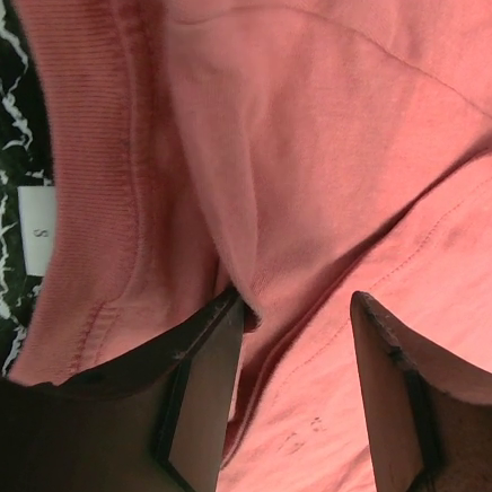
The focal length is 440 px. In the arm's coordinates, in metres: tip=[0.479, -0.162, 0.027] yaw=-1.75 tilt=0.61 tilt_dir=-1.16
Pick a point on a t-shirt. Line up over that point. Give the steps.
T-shirt: at (388, 135)
Where the gripper would land: (281, 284)
Gap right in the image ≈ 0.042 m
Gap up in the image ≈ 0.047 m
Image right, in the arm's axes = (cos(yaw), sin(yaw)) = (cos(-1.75), sin(-1.75)) = (-0.178, -0.984)
Image up, in the arm's axes = (-sin(yaw), cos(yaw)) = (0.984, -0.178)
Move = gap right × image right + gap up × image up = 0.042 × (-0.178, -0.984) + 0.047 × (0.984, -0.178) = (0.039, -0.050) m
New position = tip + move = (0.479, -0.162) + (0.039, -0.050) = (0.518, -0.212) m
Distance to move = √(0.039² + (-0.050)²) = 0.063 m
Lined up before moving (within 0.02 m)? 0.063 ≥ 0.02, so no
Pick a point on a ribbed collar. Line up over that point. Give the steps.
Ribbed collar: at (89, 135)
Where the gripper would land: (281, 284)
Gap right in the image ≈ -0.050 m
Gap up in the image ≈ 0.060 m
Image right, in the arm's axes = (cos(yaw), sin(yaw)) = (cos(-1.75), sin(-1.75)) = (-0.178, -0.984)
Image up, in the arm's axes = (-sin(yaw), cos(yaw)) = (0.984, -0.178)
Move = gap right × image right + gap up × image up = -0.050 × (-0.178, -0.984) + 0.060 × (0.984, -0.178) = (0.068, 0.039) m
New position = tip + move = (0.479, -0.162) + (0.068, 0.039) = (0.547, -0.123) m
Distance to move = √(0.068² + 0.039²) = 0.078 m
Lined up before moving (within 0.02 m)? 0.078 ≥ 0.02, so no
